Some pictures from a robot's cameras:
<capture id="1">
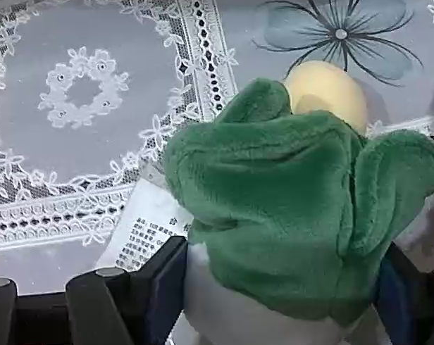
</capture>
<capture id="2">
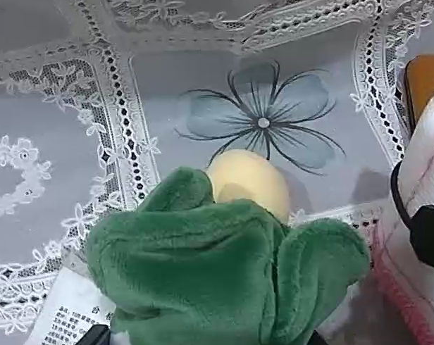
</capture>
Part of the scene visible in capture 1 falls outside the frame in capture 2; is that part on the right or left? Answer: Left
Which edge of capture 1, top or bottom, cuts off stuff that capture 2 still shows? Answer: Top
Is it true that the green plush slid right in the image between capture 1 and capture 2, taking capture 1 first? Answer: No
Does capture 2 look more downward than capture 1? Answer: No
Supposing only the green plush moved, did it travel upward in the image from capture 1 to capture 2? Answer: No
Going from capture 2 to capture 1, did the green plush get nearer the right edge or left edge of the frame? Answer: Right edge
